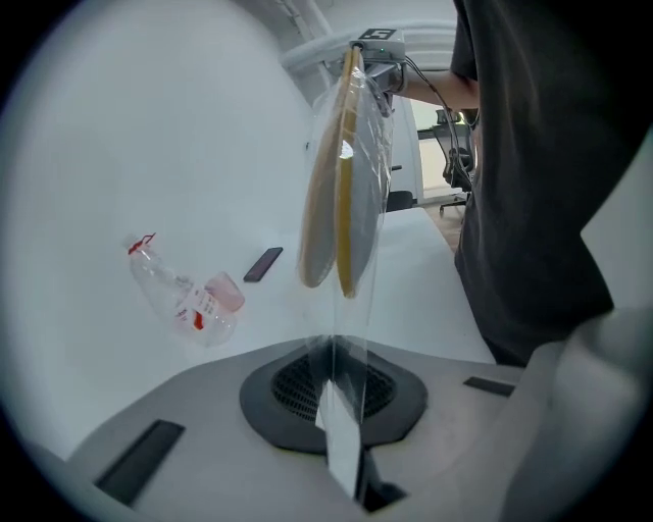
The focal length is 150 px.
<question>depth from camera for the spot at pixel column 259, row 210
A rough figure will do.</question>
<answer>59 centimeters</answer>
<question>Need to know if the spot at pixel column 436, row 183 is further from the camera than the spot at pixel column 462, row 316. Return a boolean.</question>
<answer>true</answer>
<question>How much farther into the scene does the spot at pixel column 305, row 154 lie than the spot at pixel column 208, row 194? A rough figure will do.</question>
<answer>73 centimeters</answer>
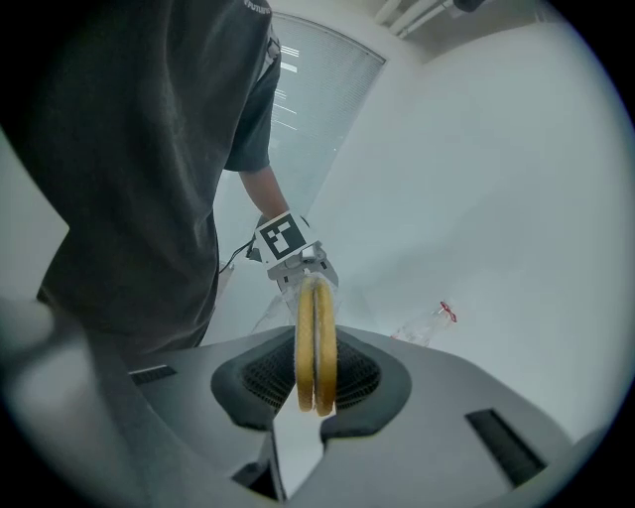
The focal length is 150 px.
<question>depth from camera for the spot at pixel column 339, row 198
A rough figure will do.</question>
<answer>108 centimeters</answer>
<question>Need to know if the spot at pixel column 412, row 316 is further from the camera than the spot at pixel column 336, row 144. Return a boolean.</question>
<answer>false</answer>
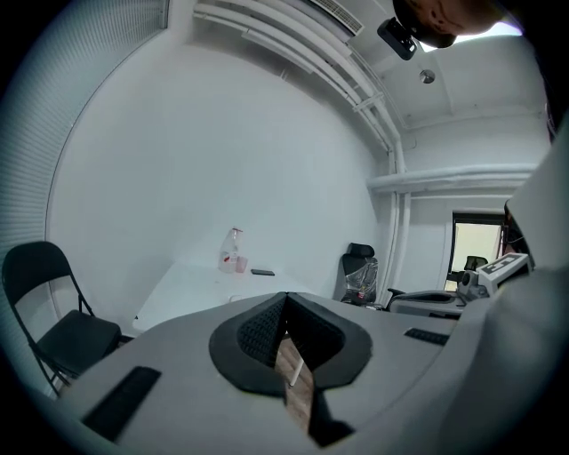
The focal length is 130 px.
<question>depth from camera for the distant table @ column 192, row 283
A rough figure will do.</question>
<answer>54 centimeters</answer>
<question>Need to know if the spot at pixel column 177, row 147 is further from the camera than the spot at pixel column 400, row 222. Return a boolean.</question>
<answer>false</answer>
